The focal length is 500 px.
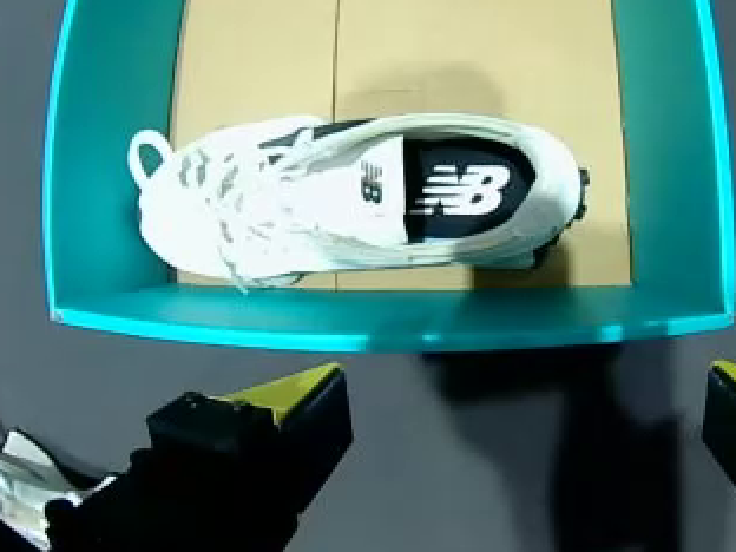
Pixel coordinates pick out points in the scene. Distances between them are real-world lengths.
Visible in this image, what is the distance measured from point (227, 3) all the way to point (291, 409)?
1.225ft

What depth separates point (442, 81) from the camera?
332 mm

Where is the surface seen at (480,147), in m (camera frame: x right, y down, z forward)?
(0.065, -0.076, 0.284)

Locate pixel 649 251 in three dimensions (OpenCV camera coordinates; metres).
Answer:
(0.174, -0.012, 0.277)

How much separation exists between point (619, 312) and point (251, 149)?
0.225 metres

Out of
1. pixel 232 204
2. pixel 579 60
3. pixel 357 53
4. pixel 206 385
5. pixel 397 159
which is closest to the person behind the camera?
pixel 397 159

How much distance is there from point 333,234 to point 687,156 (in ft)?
0.609

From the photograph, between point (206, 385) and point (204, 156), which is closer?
point (204, 156)

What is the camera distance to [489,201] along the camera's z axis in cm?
28.8

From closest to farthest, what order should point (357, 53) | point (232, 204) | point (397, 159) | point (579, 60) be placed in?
point (397, 159) < point (232, 204) < point (579, 60) < point (357, 53)

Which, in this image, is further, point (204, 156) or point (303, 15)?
point (303, 15)

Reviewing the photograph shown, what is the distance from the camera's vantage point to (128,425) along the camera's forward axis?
42.0 centimetres

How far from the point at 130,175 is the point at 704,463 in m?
0.492

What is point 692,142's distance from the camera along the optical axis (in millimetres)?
202

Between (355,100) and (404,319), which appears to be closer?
(404,319)

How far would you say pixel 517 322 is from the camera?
0.225 metres

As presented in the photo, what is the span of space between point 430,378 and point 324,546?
0.614ft

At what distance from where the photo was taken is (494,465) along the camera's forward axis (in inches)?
13.92

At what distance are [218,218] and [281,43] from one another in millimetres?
156

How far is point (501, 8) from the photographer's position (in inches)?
12.51

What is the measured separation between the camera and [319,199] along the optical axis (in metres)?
0.257

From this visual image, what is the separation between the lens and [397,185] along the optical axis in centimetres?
24.3

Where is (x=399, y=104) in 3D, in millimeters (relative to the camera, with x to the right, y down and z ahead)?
(19, -120, 340)
